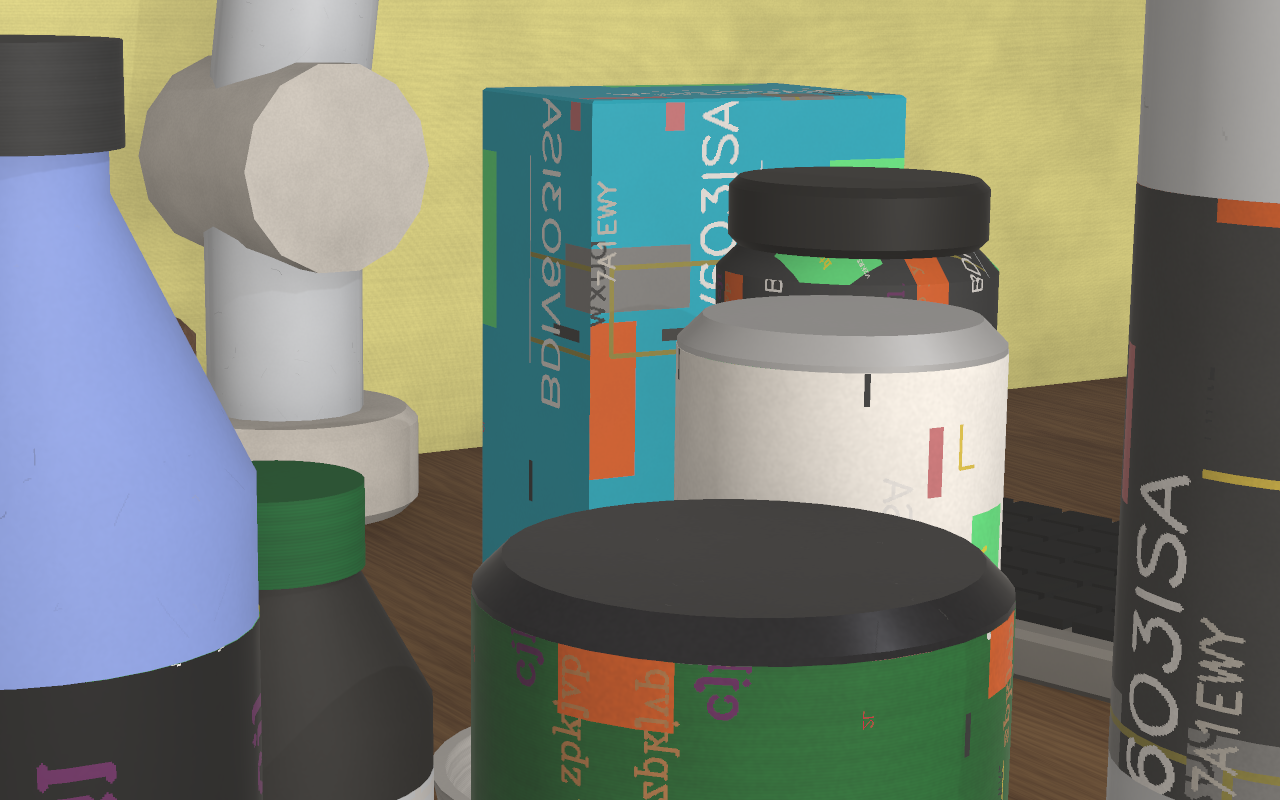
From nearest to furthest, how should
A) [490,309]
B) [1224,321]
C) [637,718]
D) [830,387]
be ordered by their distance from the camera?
[637,718], [830,387], [1224,321], [490,309]

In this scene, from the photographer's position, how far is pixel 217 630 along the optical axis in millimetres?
287

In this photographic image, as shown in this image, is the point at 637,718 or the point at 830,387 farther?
the point at 830,387

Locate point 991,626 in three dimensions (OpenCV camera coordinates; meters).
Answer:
(0.045, 0.029, 0.306)

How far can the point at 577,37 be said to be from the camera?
3.064ft

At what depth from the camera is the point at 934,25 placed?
1027 mm

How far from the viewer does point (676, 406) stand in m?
0.380

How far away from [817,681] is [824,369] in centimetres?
7.7

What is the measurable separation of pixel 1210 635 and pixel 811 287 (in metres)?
0.121

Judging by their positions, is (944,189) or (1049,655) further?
(1049,655)

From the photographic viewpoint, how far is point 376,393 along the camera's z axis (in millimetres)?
858

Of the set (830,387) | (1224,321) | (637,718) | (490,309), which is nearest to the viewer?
(637,718)

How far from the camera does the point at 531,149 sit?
0.600 m

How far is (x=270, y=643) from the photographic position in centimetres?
34.5

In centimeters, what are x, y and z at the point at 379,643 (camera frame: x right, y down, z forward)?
(-3.9, 3.6, 35.6)

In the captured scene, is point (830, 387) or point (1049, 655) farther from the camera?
point (1049, 655)

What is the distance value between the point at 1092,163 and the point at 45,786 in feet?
2.867

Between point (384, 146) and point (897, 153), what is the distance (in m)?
0.238

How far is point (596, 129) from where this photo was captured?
0.571 m

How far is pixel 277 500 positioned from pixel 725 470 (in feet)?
0.227

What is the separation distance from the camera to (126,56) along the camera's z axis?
2.750ft

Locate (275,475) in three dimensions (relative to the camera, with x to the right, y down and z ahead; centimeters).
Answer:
(-5.5, 1.1, 36.2)

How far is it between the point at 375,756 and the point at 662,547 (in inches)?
2.24
